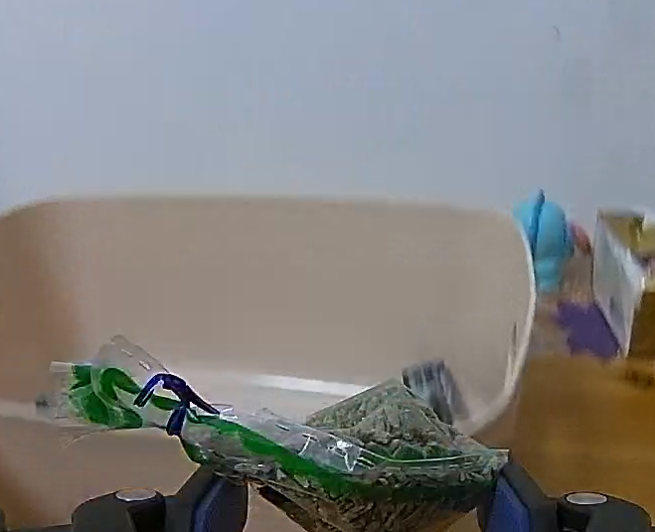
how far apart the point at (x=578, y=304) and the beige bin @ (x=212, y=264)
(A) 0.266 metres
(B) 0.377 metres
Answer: (A) 0.266 metres
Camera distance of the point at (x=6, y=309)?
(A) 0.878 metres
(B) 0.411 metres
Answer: (B) 0.411 metres
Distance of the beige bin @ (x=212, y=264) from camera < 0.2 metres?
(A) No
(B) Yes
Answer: (A) No
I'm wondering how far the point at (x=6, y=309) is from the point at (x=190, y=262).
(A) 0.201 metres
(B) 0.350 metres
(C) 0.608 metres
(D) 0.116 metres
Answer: (D) 0.116 metres
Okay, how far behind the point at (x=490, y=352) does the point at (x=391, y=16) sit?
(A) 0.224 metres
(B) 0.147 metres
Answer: (A) 0.224 metres
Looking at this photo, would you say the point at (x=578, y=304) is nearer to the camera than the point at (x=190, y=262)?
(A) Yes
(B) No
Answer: (B) No
